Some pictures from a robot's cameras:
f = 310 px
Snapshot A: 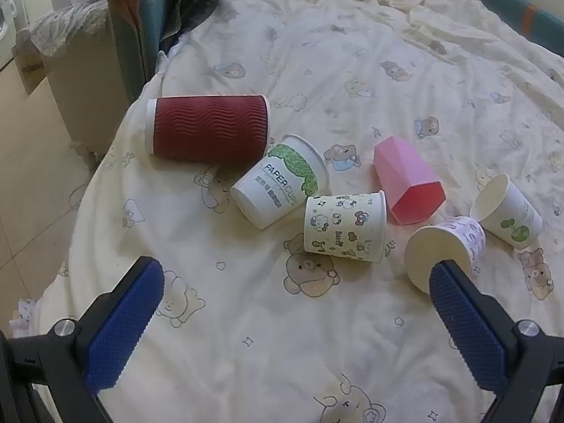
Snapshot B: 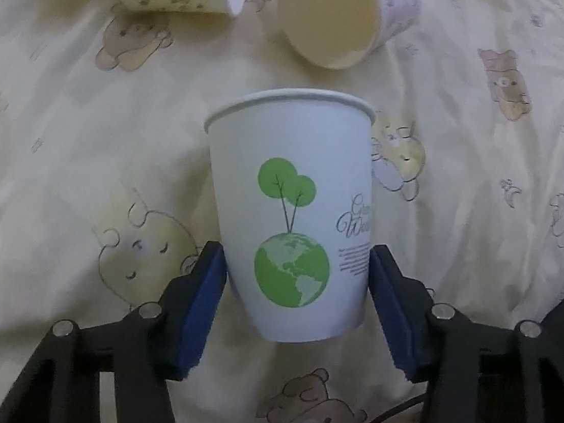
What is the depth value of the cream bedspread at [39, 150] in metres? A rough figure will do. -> 0.13 metres or so.
